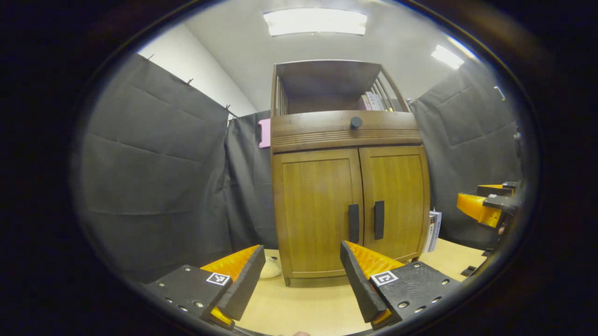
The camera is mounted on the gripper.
Q: Depth estimate for point 219,268, please.
A: 6.8 centimetres
Q: Camera distance of point 232,273?
A: 6.6 centimetres
Q: Camera distance of point 350,266?
A: 8.1 centimetres
Q: What's the distance to point 245,265 from the camera position?
A: 8.0 centimetres
Q: i need the depth for point 243,269
A: 7.3 centimetres
Q: What is the Euclidean distance between point 365,262 and point 245,265?
A: 8.2 centimetres
